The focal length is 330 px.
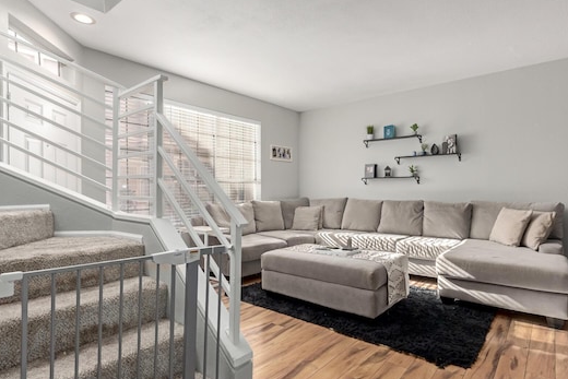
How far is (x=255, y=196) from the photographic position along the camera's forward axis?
218 inches

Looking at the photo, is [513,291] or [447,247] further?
[447,247]

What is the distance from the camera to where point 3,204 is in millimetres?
2212

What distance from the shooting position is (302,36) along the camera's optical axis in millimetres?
3224

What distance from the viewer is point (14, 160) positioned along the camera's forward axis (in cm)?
276

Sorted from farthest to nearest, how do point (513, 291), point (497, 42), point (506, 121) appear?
point (506, 121) > point (497, 42) > point (513, 291)

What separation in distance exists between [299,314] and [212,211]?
1963mm

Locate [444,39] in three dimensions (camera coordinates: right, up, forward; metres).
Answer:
(1.60, 1.49, 3.25)

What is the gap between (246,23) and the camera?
9.86 ft

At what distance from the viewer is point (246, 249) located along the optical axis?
386cm

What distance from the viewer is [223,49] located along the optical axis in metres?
3.55

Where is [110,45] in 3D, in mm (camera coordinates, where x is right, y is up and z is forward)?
(-1774, 1482, 3489)

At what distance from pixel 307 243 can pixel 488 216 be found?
2.28 meters

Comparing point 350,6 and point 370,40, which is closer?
point 350,6

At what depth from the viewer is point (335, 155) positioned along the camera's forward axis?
5733 mm

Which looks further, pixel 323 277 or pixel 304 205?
pixel 304 205

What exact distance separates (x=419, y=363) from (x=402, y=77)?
11.5 feet

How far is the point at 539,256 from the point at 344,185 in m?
3.12

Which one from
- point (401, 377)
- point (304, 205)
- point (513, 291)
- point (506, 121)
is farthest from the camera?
point (304, 205)

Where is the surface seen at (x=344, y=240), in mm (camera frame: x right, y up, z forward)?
(829, -697, 4465)

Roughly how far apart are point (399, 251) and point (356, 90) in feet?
7.99

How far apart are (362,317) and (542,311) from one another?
1400 mm

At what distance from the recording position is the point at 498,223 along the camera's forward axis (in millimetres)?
3632
